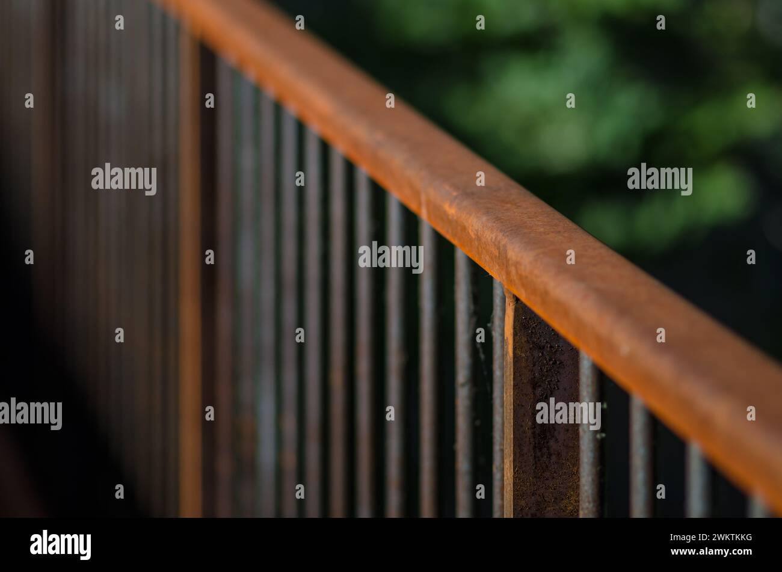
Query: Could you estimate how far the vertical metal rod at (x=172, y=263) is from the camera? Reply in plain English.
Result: The distance from the camera to the vertical metal rod at (x=172, y=263) comes out to 131 cm.
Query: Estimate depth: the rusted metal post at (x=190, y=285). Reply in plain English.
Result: The camera sees the rusted metal post at (x=190, y=285) at a depth of 126 cm.
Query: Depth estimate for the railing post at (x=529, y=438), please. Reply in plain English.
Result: Measured from the camera, the railing post at (x=529, y=438) is 92 cm away.
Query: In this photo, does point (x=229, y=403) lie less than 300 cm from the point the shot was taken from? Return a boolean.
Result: true
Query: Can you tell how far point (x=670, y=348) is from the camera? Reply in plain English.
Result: The depth of point (x=670, y=348) is 78 cm.
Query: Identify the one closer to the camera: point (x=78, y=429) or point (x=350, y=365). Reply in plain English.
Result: Between point (x=78, y=429) and point (x=350, y=365), the one that comes first in depth is point (x=350, y=365).
